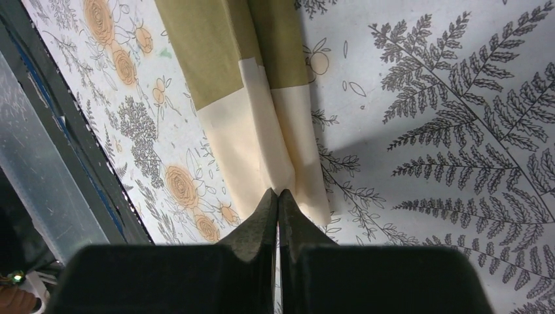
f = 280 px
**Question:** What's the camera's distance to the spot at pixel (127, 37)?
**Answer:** 20.6 cm

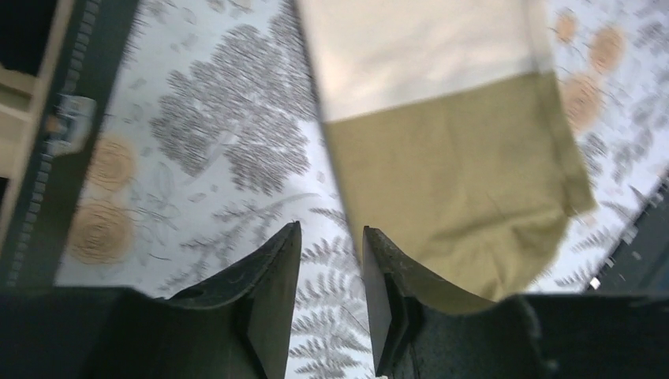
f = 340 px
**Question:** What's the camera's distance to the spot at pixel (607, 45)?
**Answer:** 23.6 cm

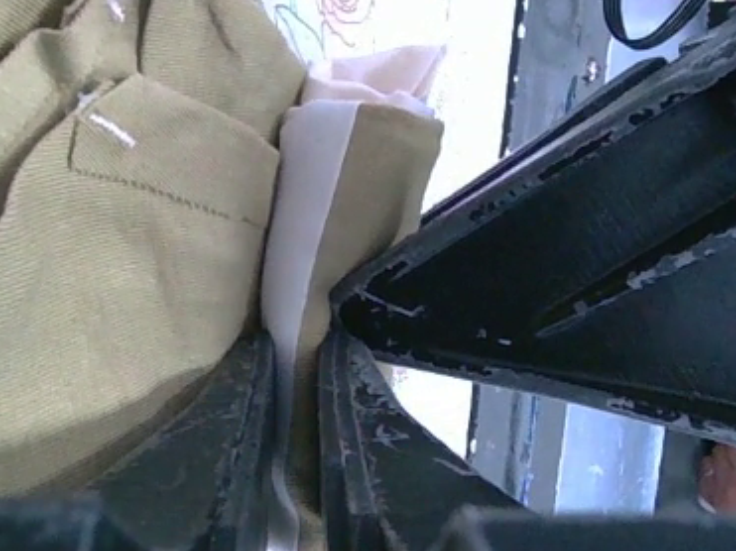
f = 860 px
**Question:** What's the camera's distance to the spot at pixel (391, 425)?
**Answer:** 9.9 cm

